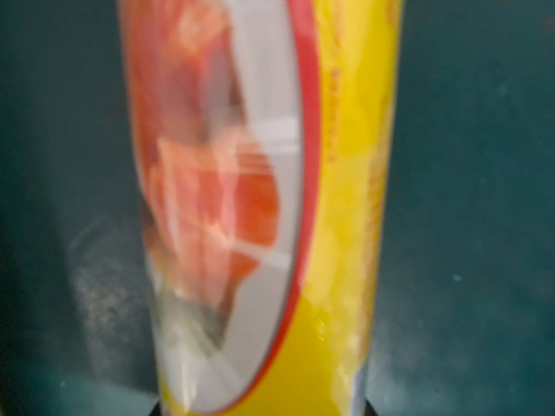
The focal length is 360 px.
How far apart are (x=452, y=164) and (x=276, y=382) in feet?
0.20

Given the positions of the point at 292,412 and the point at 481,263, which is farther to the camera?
the point at 481,263

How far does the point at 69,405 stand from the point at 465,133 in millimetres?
120

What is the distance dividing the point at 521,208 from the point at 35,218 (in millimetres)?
117

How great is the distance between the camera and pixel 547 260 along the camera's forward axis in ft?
0.31

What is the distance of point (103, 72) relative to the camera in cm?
7.4

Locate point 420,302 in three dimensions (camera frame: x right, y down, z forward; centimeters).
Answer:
(3.8, 2.4, 9.5)

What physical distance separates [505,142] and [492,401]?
0.07 m

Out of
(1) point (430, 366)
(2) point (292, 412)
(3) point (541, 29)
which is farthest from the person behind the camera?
(1) point (430, 366)

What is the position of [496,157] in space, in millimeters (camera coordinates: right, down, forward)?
(52, -11, 86)

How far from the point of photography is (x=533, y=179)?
8.9cm

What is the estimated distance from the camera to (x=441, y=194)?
0.09 m

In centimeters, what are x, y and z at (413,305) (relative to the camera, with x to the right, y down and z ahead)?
(3.6, 2.4, 9.5)

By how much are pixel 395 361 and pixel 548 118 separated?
0.07 m

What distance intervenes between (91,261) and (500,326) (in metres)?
0.11

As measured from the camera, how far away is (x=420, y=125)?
0.08m

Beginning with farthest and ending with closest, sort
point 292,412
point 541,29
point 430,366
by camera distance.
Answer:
point 430,366 → point 541,29 → point 292,412

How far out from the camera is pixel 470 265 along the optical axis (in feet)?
0.31

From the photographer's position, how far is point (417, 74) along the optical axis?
0.261 feet

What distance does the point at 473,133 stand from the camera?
0.276 feet

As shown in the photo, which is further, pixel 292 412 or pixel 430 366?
pixel 430 366

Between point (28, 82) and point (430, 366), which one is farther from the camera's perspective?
point (430, 366)

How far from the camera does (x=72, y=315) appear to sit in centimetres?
8.7
